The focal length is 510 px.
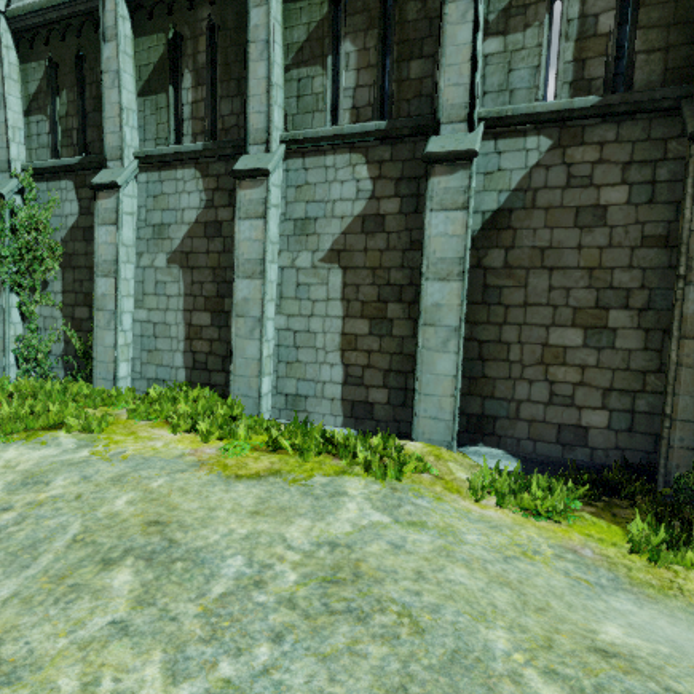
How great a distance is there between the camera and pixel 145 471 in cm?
669

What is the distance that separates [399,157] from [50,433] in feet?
25.5

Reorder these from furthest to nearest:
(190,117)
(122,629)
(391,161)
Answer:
(190,117) > (391,161) > (122,629)

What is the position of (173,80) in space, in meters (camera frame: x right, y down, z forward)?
(-3.82, -5.80, 10.92)

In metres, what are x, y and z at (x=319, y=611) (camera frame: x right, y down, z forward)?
(-0.23, 2.09, 3.98)

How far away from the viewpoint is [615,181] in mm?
8332

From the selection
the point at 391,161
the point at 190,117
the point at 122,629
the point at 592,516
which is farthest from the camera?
the point at 190,117

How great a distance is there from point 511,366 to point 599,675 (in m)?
5.69

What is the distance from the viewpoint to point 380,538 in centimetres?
525

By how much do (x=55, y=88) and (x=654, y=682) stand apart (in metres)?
15.1

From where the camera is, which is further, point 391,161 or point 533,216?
point 391,161

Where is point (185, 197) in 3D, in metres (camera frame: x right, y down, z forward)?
(-3.55, -3.28, 10.94)

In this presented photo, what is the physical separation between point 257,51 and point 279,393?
6599mm

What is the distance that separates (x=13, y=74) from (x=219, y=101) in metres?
6.10

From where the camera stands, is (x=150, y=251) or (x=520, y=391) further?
(x=150, y=251)

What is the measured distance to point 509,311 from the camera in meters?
8.85

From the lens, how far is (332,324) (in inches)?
389

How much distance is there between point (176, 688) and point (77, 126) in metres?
12.7

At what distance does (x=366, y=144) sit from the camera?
31.5 ft

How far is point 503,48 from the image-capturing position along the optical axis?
8770 millimetres

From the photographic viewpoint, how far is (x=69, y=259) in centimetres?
1211

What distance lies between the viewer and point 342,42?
31.5ft

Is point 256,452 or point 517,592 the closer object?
point 517,592
